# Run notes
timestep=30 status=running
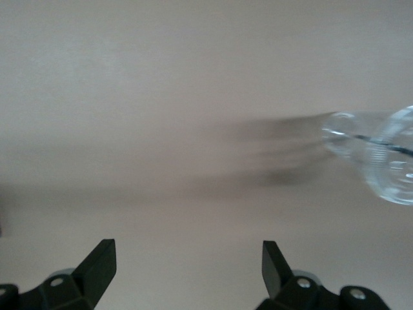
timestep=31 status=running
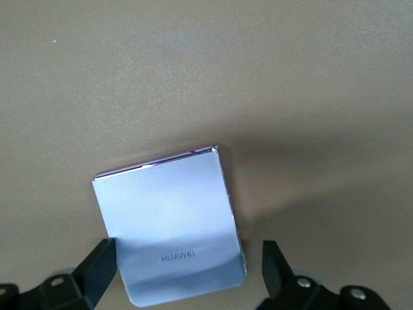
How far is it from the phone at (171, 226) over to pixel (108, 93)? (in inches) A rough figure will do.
4 in.
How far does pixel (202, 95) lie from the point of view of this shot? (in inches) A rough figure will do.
6 in.
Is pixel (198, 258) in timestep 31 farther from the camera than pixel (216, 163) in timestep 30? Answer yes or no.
No.
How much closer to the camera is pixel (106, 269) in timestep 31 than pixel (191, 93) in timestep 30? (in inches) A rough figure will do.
8 in.
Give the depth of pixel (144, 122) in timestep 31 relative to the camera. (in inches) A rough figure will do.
6 in.
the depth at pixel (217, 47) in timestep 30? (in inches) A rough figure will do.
13 in.
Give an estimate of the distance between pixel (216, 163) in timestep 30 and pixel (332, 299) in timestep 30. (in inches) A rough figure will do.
11 in.
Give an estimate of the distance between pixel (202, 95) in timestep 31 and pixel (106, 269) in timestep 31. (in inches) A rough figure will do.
4 in.
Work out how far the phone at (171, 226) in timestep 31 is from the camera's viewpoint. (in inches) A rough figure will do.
6 in.
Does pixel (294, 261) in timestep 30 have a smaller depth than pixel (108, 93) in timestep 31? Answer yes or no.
No.
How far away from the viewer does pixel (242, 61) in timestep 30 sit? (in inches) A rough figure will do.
13 in.
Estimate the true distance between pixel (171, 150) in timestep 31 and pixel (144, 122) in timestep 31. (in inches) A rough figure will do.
1 in.
